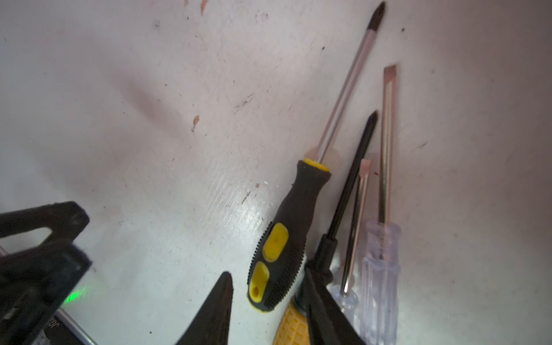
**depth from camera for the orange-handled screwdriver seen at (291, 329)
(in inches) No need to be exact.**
4

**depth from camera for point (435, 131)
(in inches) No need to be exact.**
4

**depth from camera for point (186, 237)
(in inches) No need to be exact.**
6

